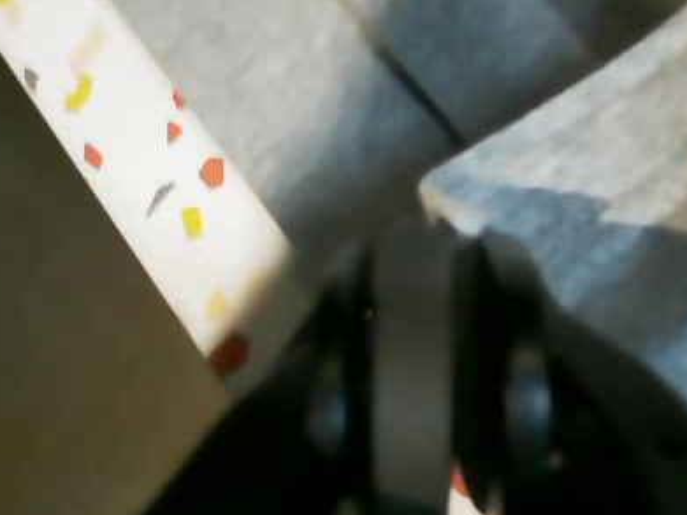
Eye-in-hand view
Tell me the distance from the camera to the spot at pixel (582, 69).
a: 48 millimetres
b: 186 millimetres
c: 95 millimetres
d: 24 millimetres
b
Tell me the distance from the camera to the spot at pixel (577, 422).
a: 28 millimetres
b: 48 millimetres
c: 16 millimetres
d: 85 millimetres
d
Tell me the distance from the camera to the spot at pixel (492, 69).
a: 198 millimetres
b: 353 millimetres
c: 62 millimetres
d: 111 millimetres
a
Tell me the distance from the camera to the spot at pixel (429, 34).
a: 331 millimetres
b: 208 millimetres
b
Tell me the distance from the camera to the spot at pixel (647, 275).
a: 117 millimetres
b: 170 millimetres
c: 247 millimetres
b
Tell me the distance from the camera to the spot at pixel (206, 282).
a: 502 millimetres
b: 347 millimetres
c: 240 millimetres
c
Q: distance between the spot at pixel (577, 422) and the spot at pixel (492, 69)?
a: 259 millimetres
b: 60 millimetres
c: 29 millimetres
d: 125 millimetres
d
